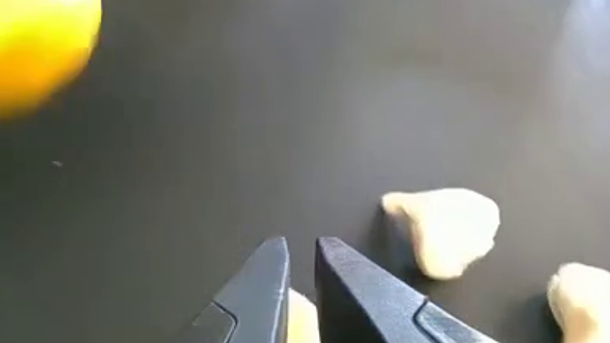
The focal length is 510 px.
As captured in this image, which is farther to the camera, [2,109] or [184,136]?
[184,136]

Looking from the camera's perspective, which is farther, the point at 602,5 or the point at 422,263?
the point at 602,5

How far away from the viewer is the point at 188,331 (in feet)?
0.21

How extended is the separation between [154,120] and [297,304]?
0.08 metres

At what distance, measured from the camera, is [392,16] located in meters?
0.28

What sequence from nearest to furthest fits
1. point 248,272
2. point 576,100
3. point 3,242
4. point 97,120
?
1. point 248,272
2. point 3,242
3. point 97,120
4. point 576,100

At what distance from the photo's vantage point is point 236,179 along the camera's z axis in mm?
178

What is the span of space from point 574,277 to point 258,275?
147 millimetres

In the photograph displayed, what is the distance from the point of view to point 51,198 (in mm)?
147

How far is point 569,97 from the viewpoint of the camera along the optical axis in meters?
0.30

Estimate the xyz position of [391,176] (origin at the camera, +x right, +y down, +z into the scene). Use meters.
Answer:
(0.034, 0.002, 0.209)

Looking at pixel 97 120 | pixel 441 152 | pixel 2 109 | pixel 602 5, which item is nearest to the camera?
pixel 2 109

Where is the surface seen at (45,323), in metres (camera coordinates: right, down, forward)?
(-0.068, 0.040, 0.127)

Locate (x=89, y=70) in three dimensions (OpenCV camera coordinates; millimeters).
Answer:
(-78, -37, 180)

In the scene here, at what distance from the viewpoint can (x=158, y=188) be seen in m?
0.16

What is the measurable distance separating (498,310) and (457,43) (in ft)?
0.51

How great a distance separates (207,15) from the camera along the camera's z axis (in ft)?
0.73

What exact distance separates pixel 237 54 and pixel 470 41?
0.14 meters

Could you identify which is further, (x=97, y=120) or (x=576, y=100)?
(x=576, y=100)

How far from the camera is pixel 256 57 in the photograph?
0.22 m

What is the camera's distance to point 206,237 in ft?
0.53

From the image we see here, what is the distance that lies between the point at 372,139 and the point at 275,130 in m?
0.04

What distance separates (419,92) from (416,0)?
7.7cm
